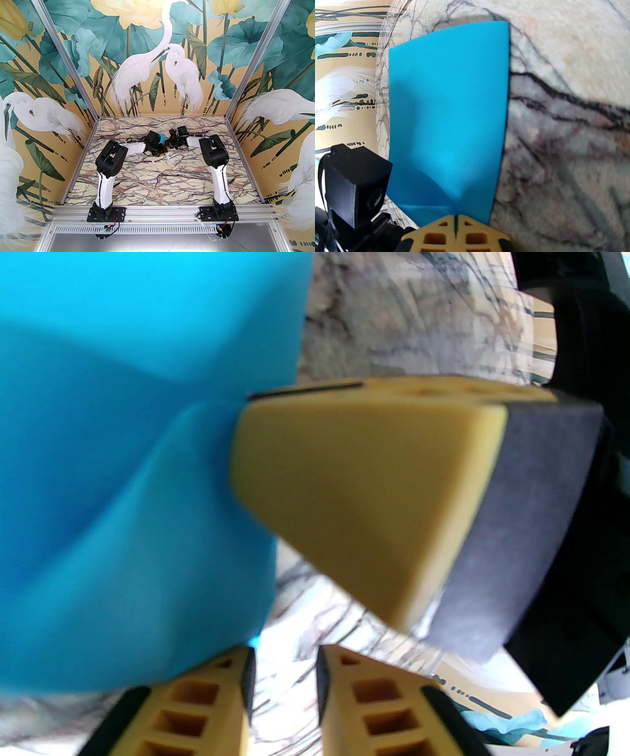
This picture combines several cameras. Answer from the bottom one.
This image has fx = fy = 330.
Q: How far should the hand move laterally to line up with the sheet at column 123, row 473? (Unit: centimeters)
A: left 2.2
